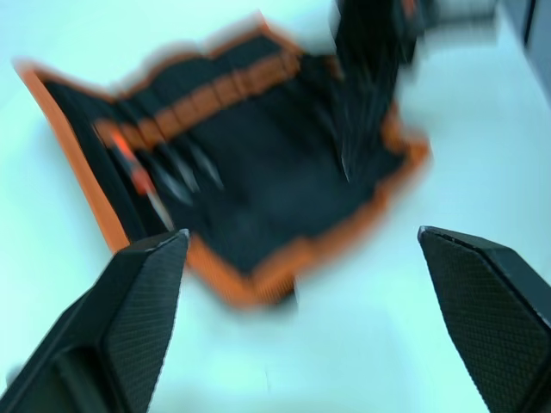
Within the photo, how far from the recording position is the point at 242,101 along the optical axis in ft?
0.78

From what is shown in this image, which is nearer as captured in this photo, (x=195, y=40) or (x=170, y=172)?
(x=170, y=172)

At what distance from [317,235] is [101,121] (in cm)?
14.7

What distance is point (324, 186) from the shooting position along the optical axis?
184 millimetres

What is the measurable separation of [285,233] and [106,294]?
113 millimetres

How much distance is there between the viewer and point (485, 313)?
7.1cm

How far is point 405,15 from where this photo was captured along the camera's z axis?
0.17 metres

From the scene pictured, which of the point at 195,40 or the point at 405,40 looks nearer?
the point at 405,40

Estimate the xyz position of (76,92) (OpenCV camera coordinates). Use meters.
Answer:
(-0.127, -0.072, 0.215)

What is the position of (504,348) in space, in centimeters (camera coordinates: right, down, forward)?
(4.5, 2.8, 6.6)

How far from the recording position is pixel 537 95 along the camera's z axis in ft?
0.71

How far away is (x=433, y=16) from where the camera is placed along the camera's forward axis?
0.18m

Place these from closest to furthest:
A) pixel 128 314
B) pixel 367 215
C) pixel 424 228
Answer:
pixel 128 314 < pixel 424 228 < pixel 367 215

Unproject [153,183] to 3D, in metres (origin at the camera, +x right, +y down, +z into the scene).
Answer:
(-0.069, -0.012, 0.193)

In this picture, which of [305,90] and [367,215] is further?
[305,90]

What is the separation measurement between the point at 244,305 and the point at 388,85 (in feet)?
0.47

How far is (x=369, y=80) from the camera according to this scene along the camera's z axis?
0.20 meters

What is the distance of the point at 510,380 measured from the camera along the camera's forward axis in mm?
65

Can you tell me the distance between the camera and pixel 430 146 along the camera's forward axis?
197mm

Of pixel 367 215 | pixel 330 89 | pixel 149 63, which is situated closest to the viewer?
pixel 367 215

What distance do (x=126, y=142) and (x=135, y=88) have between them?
0.239 ft

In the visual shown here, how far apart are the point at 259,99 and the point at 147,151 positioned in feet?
0.28

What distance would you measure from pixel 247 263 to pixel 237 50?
185mm
